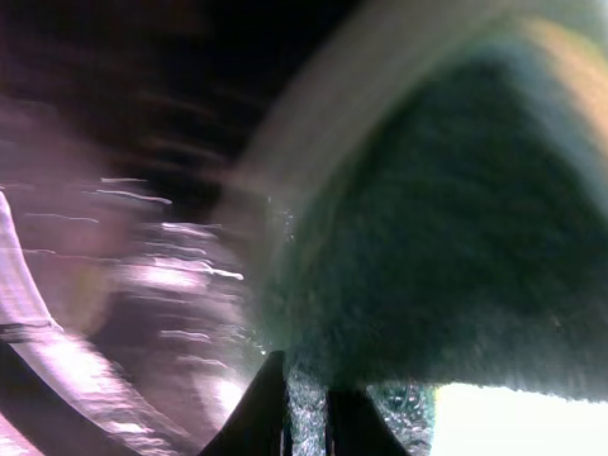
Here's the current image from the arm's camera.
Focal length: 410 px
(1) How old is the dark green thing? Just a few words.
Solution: Can't tell from the photo.
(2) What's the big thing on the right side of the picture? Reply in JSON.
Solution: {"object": "blurry, dark green, soft-looking item"}
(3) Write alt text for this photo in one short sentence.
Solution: A blurry close-up of a dark green, fuzzy-looking object beside a shiny, dark purplish surface.
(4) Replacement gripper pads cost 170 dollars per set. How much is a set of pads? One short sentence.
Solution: A set of gripper pads costs 170 dollars.
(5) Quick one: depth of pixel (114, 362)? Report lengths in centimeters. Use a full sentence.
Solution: Relative to the camera, pixel (114, 362) sits at a depth of 12 centimetres.
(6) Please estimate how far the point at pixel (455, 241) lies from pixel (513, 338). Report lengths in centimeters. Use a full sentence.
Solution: The vector from the point at pixel (455, 241) to pixel (513, 338) has a length of 4 centimetres.
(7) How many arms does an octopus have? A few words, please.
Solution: It has eight arms.
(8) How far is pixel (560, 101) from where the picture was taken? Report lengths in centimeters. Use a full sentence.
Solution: The photo places pixel (560, 101) at a depth of 9 centimetres.
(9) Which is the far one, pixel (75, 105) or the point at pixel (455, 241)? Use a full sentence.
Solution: Looking at pixel (75, 105) and the point at pixel (455, 241), the one further back is the point at pixel (455, 241).
